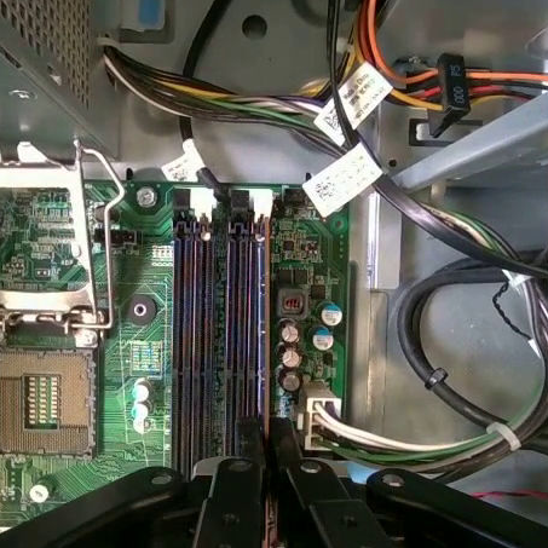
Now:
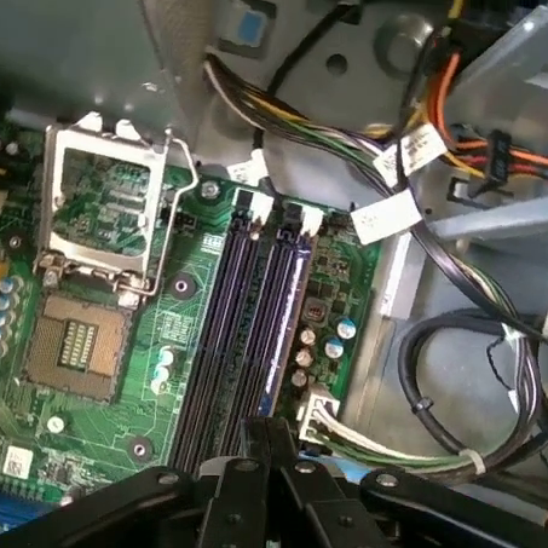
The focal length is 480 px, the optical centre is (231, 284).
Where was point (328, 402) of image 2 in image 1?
[328, 402]
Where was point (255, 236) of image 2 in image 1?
[207, 236]
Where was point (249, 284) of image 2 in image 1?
[213, 290]
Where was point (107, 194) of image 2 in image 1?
[35, 228]
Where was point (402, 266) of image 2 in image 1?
[378, 230]
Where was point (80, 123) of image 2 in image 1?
out of view
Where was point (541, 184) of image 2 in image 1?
[511, 103]
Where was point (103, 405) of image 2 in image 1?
[86, 460]
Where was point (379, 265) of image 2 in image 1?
[352, 235]
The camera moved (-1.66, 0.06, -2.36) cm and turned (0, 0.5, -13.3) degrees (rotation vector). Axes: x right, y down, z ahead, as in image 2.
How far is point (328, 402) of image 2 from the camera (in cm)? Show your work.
Same point in image 1: (328, 402)
Lens distortion: small
Corrected for the turn = (328, 402) rotated by (0, -0.5, 13.3) degrees = (294, 420)
Parallax in x = 294 - 328 = -34 px
Pixels from centre = 294 - 231 = 63 px
Depth = (focal length * move right - pixels from centre * move ahead) / parallax = (480 * (-1.66) - 63 * (-2.36)) / (-34) = (-796.8 - (-148.68)) / (-34) = -648.12 / (-34) = 19.1 cm
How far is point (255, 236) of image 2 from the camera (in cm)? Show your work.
Same point in image 1: (207, 236)
Lens distortion: small
Corrected for the turn = (207, 236) rotated by (0, -0.5, 13.3) degrees = (215, 231)
Parallax in x = 215 - 255 = -40 px
Pixels from centre = 215 - 231 = -16 px
Depth = (focal length * move right - pixels from centre * move ahead) / parallax = (480 * (-1.66) - (-16) * (-2.36)) / (-40) = (-796.8 - 37.76) / (-40) = -834.56 / (-40) = 20.9 cm
